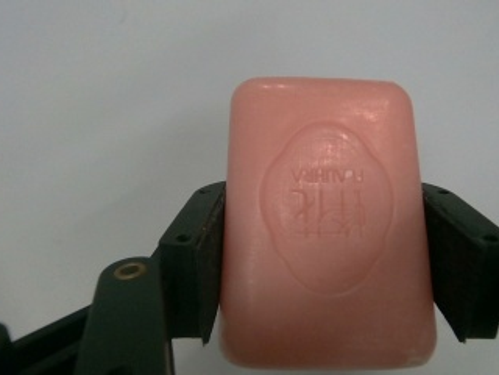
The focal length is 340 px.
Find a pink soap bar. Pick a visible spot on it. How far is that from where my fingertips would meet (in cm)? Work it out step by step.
Where the fingertips would meet: at (312, 210), depth ≈ 11.4 cm
Pink soap bar: at (326, 305), depth ≈ 6.9 cm
Ahead = object depth − fingertip depth = 6.9 − 11.4 = -4.5 cm
Right of the fingertips ≈ -0.1 cm
Down from the fingertips ≈ 1.7 cm
Distance = √(ahead² + right² + down²) = √((-4.5)² + (-0.1)² + 1.7²) = 4.8 cm
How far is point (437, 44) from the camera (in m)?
0.186
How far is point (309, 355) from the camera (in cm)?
6.9
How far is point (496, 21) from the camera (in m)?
0.195
